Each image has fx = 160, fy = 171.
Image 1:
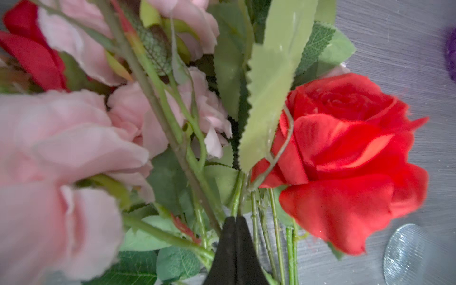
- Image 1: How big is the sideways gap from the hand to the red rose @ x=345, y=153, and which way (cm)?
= 4.9 to the right
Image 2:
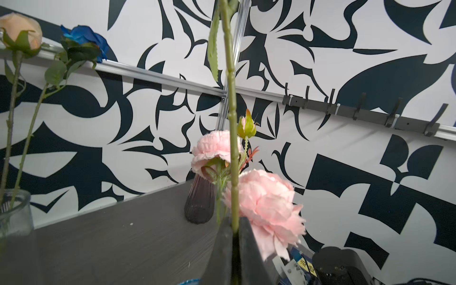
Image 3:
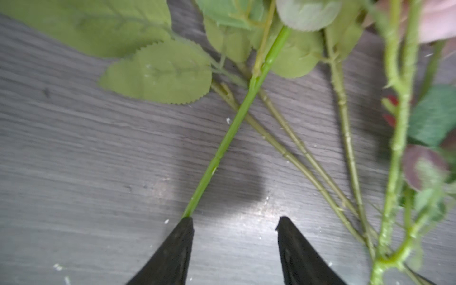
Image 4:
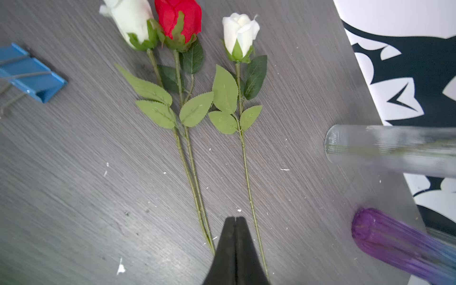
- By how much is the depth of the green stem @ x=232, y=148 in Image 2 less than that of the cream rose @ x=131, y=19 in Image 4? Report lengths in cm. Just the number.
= 9.6
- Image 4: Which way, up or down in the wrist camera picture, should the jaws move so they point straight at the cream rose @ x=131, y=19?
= up
